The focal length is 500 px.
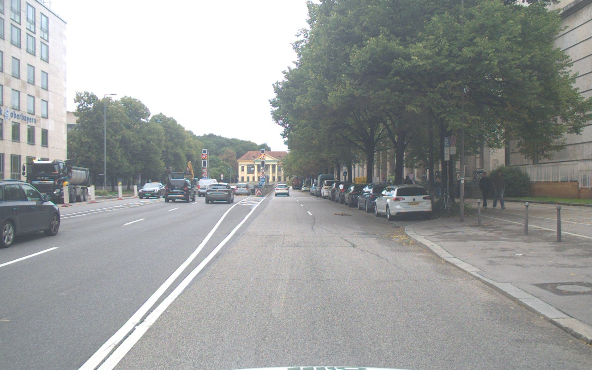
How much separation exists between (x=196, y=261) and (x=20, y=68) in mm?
49669

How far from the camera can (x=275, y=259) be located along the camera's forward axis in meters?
9.95

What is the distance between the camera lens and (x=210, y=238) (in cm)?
1328

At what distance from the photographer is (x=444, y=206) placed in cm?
2132

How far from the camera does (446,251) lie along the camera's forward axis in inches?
418

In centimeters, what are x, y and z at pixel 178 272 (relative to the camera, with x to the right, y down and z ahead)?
(-205, 144, 836)

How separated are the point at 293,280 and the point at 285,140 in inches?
1363

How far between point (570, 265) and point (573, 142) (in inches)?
1189

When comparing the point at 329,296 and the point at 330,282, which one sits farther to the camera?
the point at 330,282

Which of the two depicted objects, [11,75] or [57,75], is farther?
[57,75]

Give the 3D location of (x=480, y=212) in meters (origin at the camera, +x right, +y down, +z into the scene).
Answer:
(7.60, 1.23, 21.06)

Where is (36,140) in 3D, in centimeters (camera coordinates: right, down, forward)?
(-2807, -420, 5293)

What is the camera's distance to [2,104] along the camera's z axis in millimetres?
46443

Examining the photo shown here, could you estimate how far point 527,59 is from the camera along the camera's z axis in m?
17.1

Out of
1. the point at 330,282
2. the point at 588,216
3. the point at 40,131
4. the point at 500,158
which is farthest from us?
the point at 40,131

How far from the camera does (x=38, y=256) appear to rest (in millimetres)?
9839

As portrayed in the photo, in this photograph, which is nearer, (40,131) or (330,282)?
(330,282)

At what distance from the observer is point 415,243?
41.8ft

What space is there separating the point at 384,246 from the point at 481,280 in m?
4.49

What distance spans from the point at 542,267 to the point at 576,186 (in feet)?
84.4

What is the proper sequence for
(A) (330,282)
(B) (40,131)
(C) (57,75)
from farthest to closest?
1. (C) (57,75)
2. (B) (40,131)
3. (A) (330,282)

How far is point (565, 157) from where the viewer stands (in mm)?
35851

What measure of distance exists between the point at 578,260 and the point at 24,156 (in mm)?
52852
